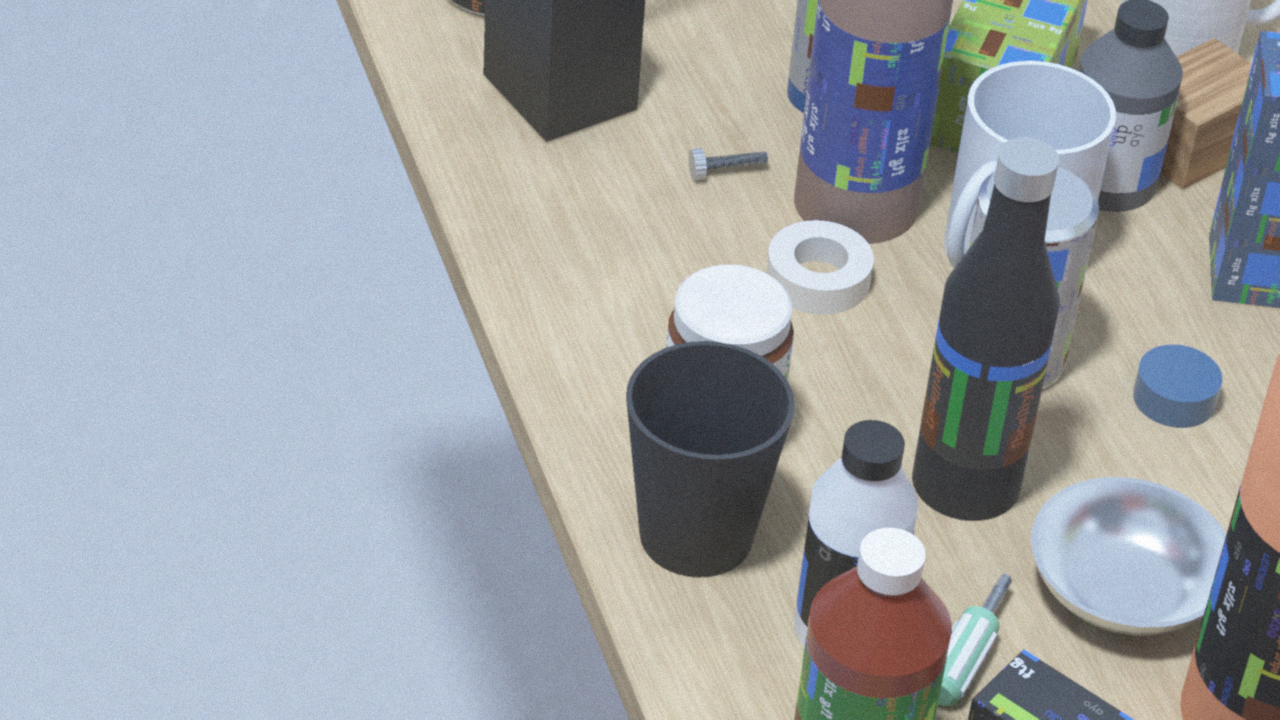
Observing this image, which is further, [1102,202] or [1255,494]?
[1102,202]

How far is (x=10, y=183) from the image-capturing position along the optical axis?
10.159 ft

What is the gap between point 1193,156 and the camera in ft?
5.920

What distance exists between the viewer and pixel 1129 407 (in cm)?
167.9

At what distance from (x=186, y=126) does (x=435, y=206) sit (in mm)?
1464

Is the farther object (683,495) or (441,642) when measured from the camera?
(441,642)

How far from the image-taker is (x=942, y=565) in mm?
1582

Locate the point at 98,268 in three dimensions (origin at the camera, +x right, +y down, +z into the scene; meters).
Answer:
(-0.549, -0.093, 3.009)

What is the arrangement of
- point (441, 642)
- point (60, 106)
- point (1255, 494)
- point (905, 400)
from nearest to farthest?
point (1255, 494)
point (905, 400)
point (441, 642)
point (60, 106)

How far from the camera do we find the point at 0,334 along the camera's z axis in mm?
2931

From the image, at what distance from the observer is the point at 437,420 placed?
113.37 inches

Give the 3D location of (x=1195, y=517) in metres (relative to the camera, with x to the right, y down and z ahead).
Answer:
(0.296, 0.084, 1.582)

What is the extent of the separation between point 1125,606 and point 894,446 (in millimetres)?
193

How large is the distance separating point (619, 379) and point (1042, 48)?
35.0cm

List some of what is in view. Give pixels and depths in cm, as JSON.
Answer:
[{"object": "bowl", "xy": [1128, 554], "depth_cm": 159.0}, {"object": "bottle", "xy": [992, 347], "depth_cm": 151.9}]

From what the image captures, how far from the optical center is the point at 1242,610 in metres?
1.427

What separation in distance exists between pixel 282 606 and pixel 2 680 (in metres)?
0.257

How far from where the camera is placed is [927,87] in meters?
1.701
